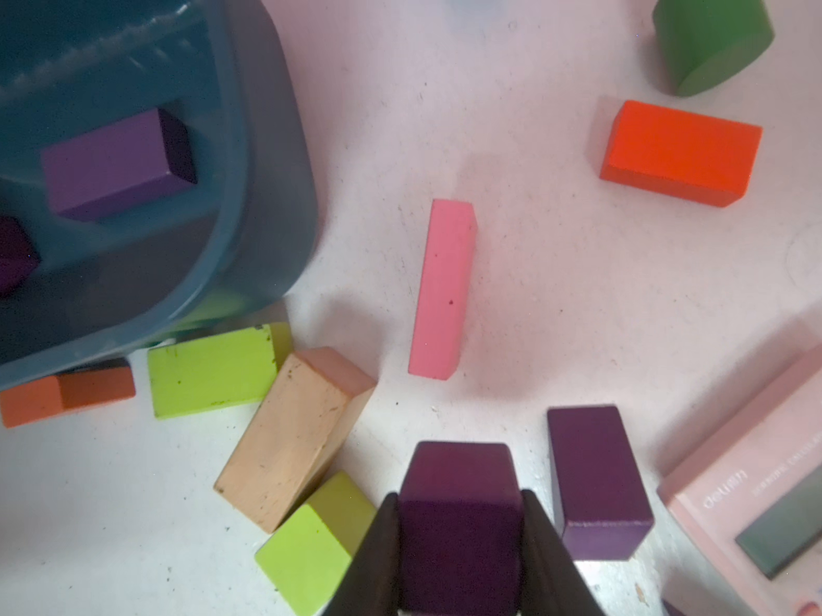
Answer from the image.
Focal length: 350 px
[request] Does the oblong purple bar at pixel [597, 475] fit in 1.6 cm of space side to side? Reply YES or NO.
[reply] NO
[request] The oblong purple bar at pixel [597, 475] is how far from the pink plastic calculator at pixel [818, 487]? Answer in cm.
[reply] 7.6 cm
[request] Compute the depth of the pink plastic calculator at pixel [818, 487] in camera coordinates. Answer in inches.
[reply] 4.8 in
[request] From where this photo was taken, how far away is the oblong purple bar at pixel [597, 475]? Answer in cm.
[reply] 12.8 cm
